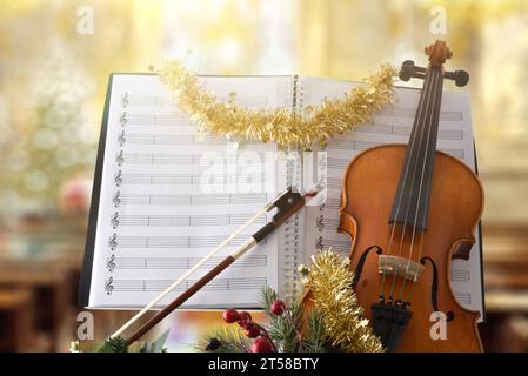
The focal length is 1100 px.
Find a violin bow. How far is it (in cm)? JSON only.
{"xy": [282, 213], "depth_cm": 126.2}
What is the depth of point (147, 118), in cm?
132.0
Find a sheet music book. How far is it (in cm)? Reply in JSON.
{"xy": [209, 201], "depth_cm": 128.3}
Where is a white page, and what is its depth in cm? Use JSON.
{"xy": [393, 134], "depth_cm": 132.7}
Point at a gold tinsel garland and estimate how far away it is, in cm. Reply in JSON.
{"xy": [278, 118], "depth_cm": 129.3}
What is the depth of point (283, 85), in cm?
132.1
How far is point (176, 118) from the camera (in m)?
1.322
